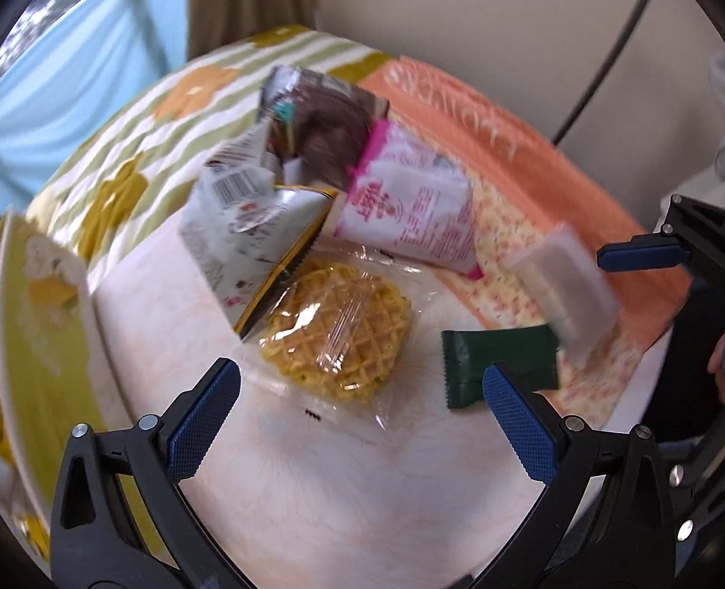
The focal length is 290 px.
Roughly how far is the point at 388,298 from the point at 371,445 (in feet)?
0.299

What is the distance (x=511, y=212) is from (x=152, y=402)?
1.077 ft

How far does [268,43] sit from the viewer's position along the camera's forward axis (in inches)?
26.03

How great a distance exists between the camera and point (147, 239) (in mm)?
221

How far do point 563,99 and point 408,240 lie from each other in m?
0.646

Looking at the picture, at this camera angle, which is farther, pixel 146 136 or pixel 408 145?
pixel 146 136

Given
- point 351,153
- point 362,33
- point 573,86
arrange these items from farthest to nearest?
point 362,33, point 573,86, point 351,153

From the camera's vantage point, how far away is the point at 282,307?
0.555 ft

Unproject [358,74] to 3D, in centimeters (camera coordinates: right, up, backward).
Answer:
(-1.0, 53.2, -55.2)

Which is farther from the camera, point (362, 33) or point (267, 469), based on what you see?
point (362, 33)

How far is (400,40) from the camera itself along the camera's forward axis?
0.643m

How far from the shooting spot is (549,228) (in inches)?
8.19

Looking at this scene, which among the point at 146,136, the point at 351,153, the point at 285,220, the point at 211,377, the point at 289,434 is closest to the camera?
the point at 211,377

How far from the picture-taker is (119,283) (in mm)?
203

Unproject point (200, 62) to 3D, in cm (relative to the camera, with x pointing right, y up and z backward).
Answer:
(-57.0, 80.0, -63.4)

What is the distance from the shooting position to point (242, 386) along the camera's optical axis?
17.3 centimetres

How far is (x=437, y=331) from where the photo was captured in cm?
18.3

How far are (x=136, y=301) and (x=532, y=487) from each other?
34.0cm

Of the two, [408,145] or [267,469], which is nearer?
[267,469]

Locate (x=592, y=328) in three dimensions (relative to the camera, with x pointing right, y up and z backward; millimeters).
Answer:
(173, -28, -165)

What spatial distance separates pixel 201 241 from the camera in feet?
0.478

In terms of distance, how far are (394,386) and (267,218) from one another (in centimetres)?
12.2

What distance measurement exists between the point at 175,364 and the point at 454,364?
0.197m
